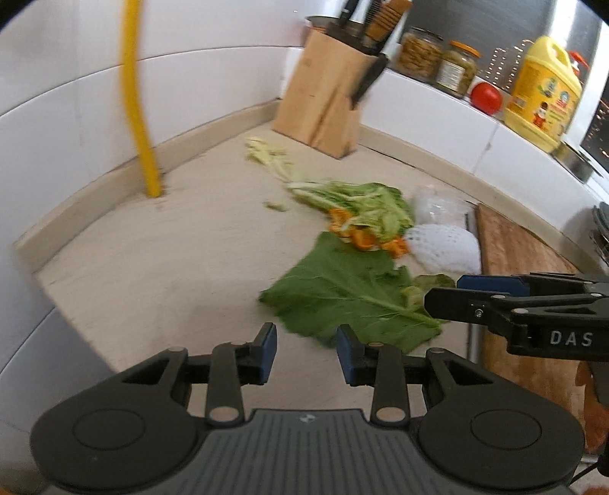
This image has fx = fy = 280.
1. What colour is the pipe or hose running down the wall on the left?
It is yellow.
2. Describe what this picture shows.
A black gripper is held over a kitchen counter with leafy vegetable scraps, a knife block and a cutting board on it, and jars and a bottle on the ledge behind.
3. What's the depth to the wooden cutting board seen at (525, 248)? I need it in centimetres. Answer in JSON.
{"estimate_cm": 37.0}
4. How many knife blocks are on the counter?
Just one.
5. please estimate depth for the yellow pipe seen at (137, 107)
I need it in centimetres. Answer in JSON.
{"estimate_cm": 24.1}
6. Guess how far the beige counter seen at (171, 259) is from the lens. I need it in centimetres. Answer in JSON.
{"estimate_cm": 25.4}
